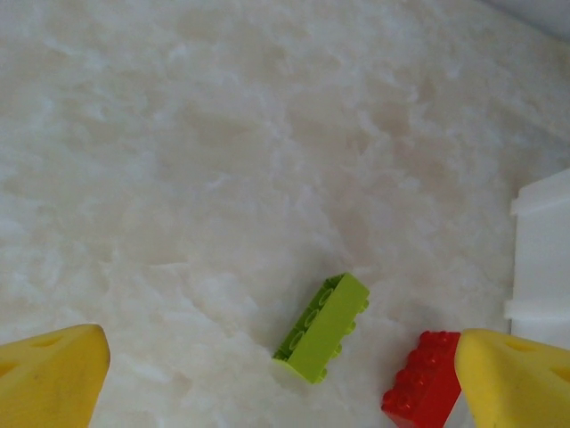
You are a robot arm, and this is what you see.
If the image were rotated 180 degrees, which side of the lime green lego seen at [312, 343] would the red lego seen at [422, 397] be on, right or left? left
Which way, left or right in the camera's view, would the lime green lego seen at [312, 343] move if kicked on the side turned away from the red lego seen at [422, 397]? right
